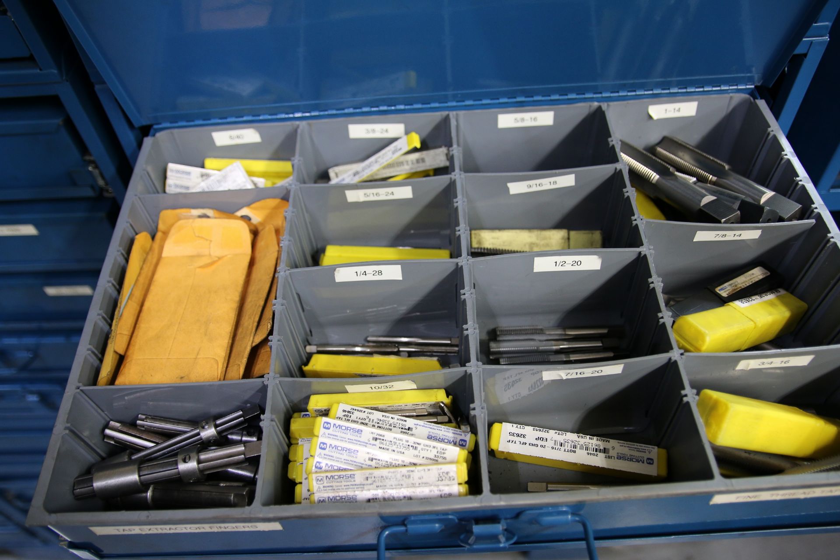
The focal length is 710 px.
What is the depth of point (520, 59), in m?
0.45
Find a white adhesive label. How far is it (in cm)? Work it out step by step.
Position in the image: (189, 528)
Edges: (92, 530), (281, 526)
Span in the image = √((281 − 92)² + (530 − 526)²) = 189 px
True span ≈ 8.7 cm
Depth = focal length × true span / span in the image = 710 × 8.7 / 189 = 32.7 cm
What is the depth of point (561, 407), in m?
0.40
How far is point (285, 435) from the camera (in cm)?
37.3
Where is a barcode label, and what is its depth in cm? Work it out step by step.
Position in the image: (579, 449)
Edges: (502, 435), (656, 461)
Span in the image = √((656 − 502)² + (461 − 435)²) = 156 px
True span ≈ 8.2 cm
Depth = focal length × true span / span in the image = 710 × 8.2 / 156 = 37.3 cm
